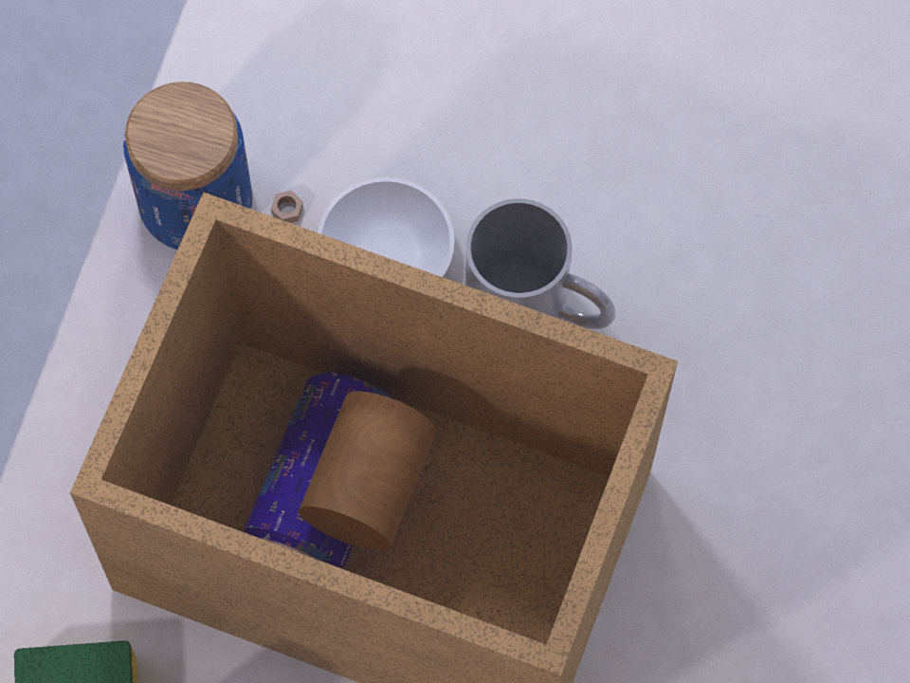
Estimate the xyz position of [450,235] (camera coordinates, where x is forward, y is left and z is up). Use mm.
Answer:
(1851, 3, 71)

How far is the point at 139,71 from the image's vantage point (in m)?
2.815

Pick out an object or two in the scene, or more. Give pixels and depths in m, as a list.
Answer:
- nut (287, 198): 1.881 m
- jar (183, 156): 1.769 m

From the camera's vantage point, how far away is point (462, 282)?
1867 mm

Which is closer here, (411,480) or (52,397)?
(411,480)

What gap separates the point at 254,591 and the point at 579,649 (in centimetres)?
20.5

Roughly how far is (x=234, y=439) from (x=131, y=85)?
3.453 ft

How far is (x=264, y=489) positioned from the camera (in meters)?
1.760

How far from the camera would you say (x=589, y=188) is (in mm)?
1891

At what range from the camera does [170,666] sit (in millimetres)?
1777

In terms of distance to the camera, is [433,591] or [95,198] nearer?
[433,591]

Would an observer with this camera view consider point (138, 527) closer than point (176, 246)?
Yes

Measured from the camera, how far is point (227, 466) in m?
1.819

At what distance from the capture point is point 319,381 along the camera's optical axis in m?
1.775

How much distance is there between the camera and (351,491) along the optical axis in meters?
1.687

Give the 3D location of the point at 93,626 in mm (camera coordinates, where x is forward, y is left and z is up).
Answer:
(1785, 234, -184)

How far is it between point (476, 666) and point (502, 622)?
177 millimetres

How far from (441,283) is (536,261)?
24.5 centimetres
